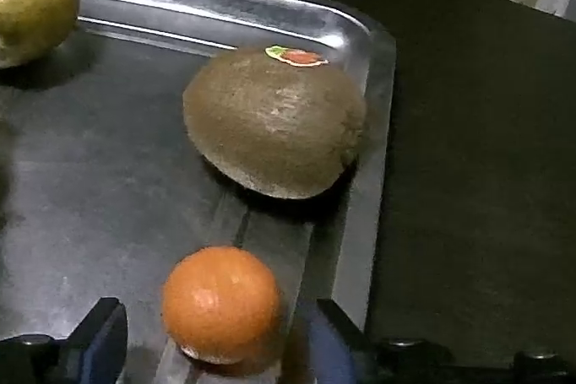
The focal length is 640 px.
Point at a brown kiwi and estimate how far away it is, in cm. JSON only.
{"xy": [274, 121], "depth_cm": 20.3}
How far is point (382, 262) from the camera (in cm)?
21.2
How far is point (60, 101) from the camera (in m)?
0.260
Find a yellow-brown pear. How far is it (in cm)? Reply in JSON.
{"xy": [17, 3], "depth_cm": 24.0}
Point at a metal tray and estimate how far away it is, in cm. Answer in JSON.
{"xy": [236, 3], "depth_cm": 31.2}
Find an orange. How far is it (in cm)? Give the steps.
Position in the image: (221, 305)
Edges: (161, 306), (285, 312)
Size in pixels = sqrt((285 - 161)^2 + (312 - 306)^2) = 124 px
Physical size ≈ 3.1 cm
Depth = focal length * physical size / size in pixels = 640 * 3.1 / 124 = 16.0 cm
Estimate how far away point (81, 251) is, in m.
0.207
